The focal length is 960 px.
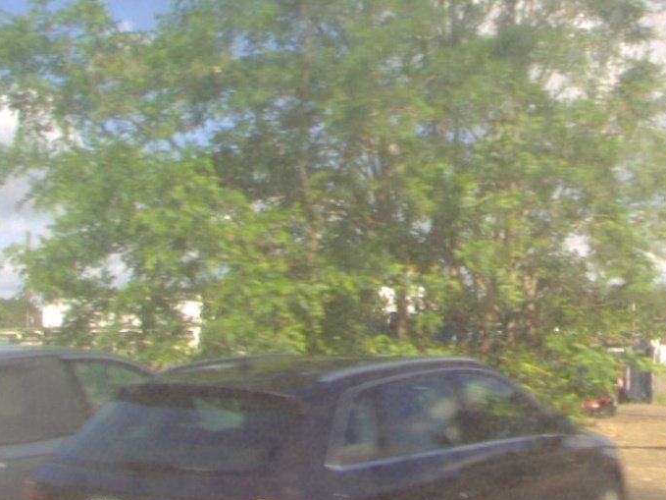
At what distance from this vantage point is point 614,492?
5950 mm

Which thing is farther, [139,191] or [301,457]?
[139,191]

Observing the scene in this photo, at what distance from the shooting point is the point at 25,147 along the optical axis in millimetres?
9063

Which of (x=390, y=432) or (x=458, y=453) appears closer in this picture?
(x=390, y=432)

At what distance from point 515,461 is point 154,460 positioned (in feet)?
6.56

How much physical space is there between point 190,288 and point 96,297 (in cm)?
176

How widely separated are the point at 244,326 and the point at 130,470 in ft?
16.2

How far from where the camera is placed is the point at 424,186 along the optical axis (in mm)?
9346

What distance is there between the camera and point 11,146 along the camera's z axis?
8.93 meters

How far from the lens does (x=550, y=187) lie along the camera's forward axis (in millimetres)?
9804

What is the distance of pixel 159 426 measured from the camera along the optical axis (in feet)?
15.8

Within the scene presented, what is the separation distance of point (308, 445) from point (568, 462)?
224 cm

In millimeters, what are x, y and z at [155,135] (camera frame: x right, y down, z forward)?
(-1959, -1211, 11188)

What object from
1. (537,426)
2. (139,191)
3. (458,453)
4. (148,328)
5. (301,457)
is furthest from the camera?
(148,328)

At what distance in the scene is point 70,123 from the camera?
424 inches

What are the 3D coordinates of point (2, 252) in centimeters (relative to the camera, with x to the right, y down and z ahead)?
(-360, 5, 1103)

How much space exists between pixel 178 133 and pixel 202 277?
59.7 inches

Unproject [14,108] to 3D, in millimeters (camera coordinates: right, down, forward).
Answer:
(-3226, -1368, 10395)

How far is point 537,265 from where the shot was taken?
43.4 ft

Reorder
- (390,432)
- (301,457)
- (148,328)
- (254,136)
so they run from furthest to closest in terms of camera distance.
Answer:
(254,136) > (148,328) > (390,432) > (301,457)

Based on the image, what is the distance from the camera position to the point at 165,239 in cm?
944

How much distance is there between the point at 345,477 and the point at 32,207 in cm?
594

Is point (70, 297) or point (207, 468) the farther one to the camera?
point (70, 297)
